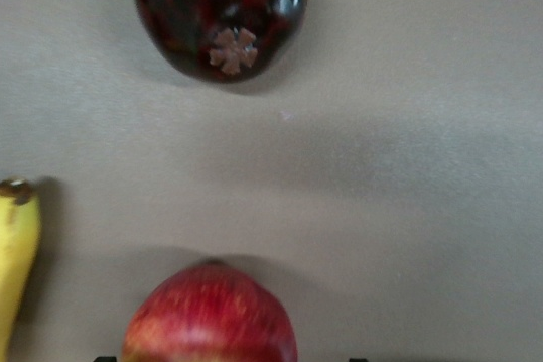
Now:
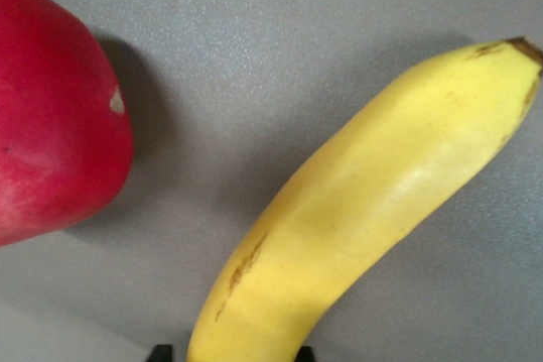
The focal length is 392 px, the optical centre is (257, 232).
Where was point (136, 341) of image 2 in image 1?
out of view
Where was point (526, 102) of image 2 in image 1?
[9, 222]
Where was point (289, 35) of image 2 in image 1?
out of view
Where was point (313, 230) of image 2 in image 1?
out of view
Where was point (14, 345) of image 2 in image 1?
out of view
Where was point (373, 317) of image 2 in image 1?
out of view
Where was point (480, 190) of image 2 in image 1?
[74, 260]
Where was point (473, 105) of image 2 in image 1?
out of view
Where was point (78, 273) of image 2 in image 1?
out of view
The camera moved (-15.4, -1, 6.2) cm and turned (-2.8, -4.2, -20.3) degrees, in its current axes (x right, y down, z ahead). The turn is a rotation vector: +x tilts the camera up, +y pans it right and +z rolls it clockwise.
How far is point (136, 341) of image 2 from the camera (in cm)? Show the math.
Match in image 1: out of view, so can't triangulate
Estimated depth ≈ 17.7 cm
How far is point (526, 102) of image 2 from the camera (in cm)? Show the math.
Match in image 1: (9, 222)
Lens distortion: small
Without the rotation = (9, 222) rotated by (2.8, 4.2, 20.3) degrees = (67, 126)
Shift in x = 67 − 526 = -459 px
Pixels from centre = 67 − 257 = -190 px
Depth = (focal length × move right − pixels from centre × move ahead) ÷ shift = (392 × (-15.4) − (-190) × 6.2) ÷ (-459) = (-6036.8 − (-1178)) ÷ (-459) = -4858.8 ÷ (-459) = 10.6 cm
